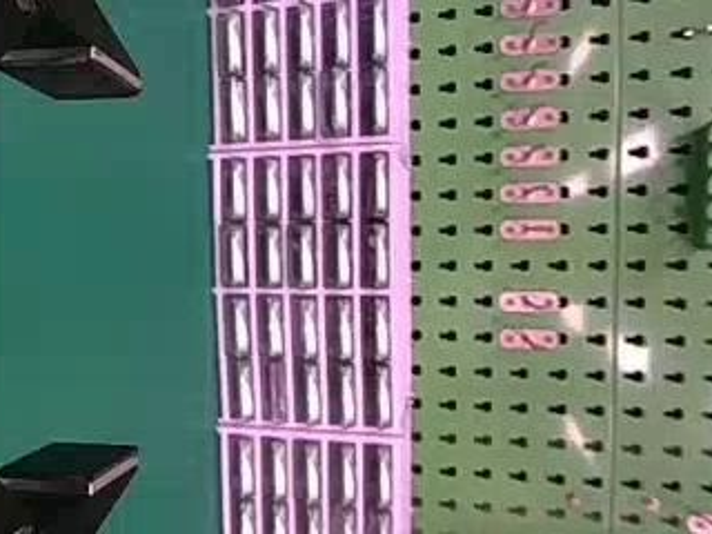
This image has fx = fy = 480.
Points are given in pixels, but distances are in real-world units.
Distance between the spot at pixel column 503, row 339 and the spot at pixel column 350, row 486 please Approximately 28.1 cm.
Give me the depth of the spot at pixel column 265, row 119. Approximately 56.5 cm.
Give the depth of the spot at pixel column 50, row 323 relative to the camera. Approximately 41.0 cm.
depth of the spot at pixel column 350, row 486 Approximately 55.4 cm.
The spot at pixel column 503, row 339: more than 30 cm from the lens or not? Yes.
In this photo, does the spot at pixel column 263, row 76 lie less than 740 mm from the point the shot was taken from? Yes.
